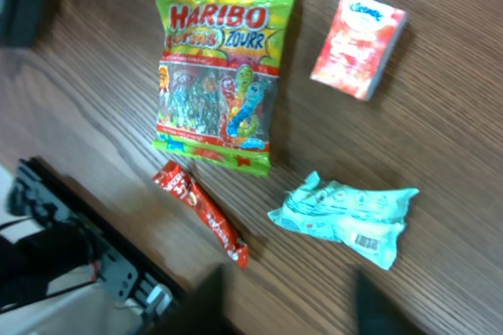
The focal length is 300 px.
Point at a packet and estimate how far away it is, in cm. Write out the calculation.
Pixel: (333, 212)
Endpoints: (299, 188), (402, 230)
Span in pixels = √((402 − 299)² + (230 − 188)²) = 111 px
True span ≈ 10.1 cm
Distance from the camera = focal length × true span ÷ span in pixels = 300 × 10.1 ÷ 111 = 27.3 cm
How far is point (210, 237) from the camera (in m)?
0.36
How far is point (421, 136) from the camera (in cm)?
26.9
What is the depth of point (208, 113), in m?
0.30
